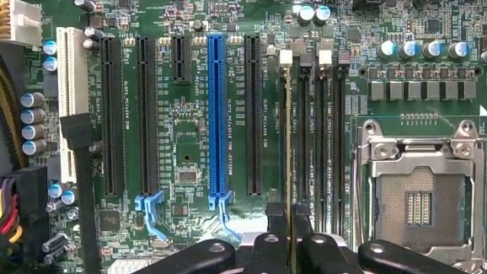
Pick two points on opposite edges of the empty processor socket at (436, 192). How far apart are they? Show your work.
Actual size ≈ 6.9 cm
Edges: (366, 192), (483, 193)
Size in the image = √((483 - 366)² + (193 - 192)²) = 117 px
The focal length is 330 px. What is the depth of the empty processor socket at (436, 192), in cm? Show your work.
Distance = focal length × actual size / size in the image = 330 × 6.9 / 117 = 19.5 cm
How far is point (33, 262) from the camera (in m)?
0.18
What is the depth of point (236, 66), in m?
0.19
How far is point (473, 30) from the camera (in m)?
0.19
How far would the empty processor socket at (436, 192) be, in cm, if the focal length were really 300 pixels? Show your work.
Distance = focal length × actual size / size in the image = 300 × 6.9 / 117 = 17.7 cm
